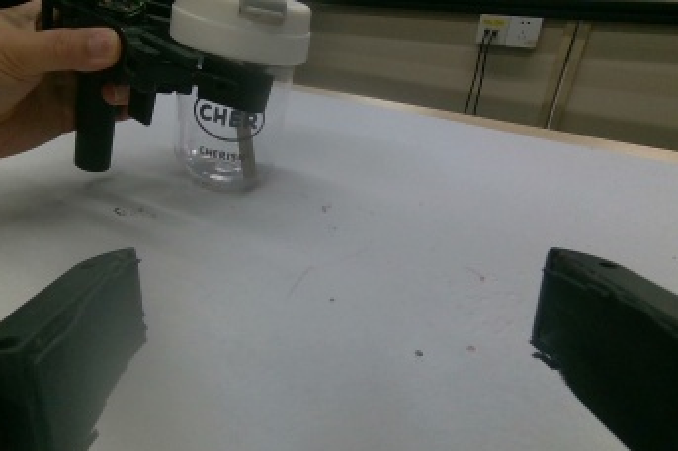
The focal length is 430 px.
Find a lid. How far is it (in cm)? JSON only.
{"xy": [244, 30], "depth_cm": 22.7}
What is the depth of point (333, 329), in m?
0.186
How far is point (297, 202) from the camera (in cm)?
28.2
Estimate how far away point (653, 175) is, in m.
0.326
